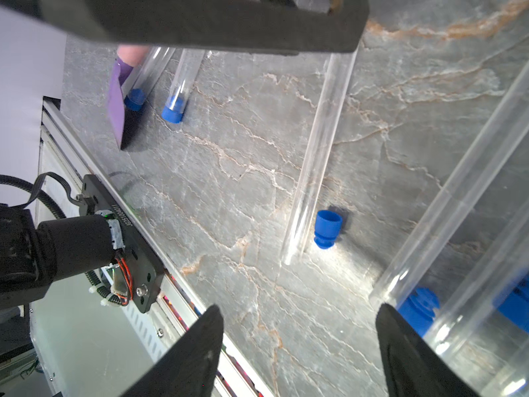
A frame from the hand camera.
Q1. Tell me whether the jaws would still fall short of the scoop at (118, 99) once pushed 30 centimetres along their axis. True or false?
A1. false

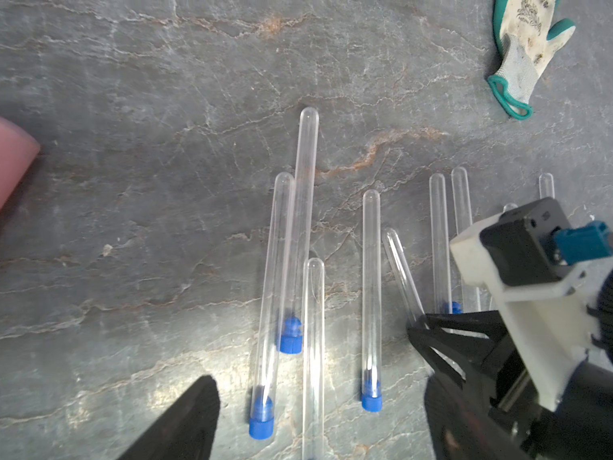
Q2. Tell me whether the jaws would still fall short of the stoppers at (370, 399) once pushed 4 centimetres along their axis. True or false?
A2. true

